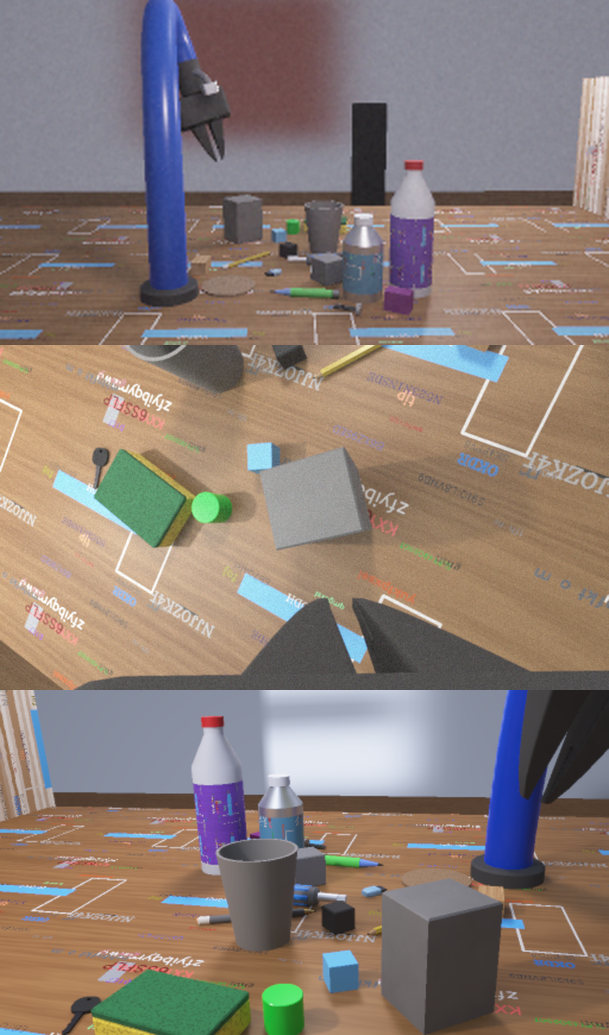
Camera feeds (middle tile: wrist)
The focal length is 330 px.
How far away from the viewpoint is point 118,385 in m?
0.386

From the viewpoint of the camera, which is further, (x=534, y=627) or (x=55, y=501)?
(x=55, y=501)

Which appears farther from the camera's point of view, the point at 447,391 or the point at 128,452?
the point at 128,452

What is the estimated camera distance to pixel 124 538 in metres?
0.379

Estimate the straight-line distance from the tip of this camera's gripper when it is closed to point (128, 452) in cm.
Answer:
31.5

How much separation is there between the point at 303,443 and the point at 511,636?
0.250 metres

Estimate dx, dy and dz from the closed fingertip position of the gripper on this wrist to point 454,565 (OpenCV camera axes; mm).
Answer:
(116, 6, 146)

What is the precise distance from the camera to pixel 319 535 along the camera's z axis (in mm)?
226

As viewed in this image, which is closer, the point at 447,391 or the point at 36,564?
the point at 447,391

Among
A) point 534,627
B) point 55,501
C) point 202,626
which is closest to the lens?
point 534,627

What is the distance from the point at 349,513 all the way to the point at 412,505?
103mm

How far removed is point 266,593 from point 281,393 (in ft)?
0.664

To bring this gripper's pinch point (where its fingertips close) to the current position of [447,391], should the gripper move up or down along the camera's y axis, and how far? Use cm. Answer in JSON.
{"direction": "up", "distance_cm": 14.8}

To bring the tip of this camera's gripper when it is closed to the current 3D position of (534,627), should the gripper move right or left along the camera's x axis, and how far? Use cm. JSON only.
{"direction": "right", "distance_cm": 17.4}

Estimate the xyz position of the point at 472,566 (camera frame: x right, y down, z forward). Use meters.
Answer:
(0.145, 0.042, 0.285)

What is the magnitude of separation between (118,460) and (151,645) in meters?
0.205

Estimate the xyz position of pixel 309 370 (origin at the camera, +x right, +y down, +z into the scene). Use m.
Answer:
(0.005, -0.146, 0.327)

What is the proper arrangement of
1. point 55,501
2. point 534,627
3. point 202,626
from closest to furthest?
point 534,627
point 202,626
point 55,501

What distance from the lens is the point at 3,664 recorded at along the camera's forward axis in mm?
1420

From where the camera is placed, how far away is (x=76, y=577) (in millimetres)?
396

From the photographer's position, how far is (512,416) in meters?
0.279

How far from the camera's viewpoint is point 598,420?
0.264 m

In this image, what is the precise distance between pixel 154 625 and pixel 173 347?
11.46 inches

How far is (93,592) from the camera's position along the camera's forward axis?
15.30 inches

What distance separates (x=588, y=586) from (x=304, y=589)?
234 millimetres

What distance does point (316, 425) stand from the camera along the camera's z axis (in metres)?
0.323

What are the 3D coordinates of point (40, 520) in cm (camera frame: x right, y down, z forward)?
(-33.0, 0.3, 41.3)
